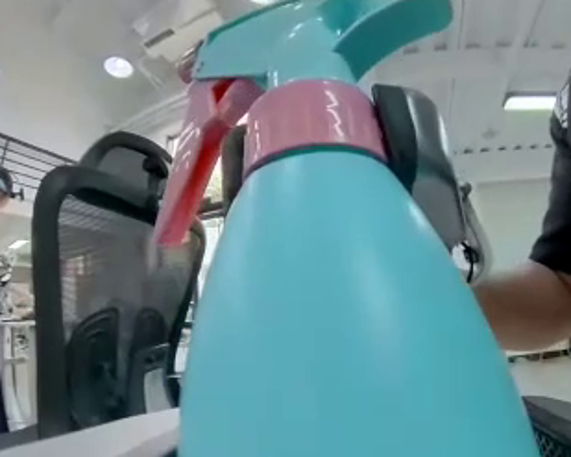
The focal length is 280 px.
I'd like the distance from the camera to the point at (348, 150). Answer: Roughly 2.9 inches.
Judging from the image, how far is the point at (507, 341) from the point at (230, 54)? Answer: Around 13.7 inches, point to point.
For the point at (507, 341) and the point at (459, 145), whose distance to the camera is larger? Answer: Farther: the point at (459, 145)
i need the depth for the point at (359, 204) Answer: 2.4 inches or so.
what depth is the point at (230, 54) at Answer: 5.6 inches.
Guess how far the point at (510, 272) is from the lens. Answer: It's roughly 9.7 inches from the lens.
Kindly provide the distance between the point at (510, 272) and the point at (459, 145). Answer: That's roughly 138.6 inches.
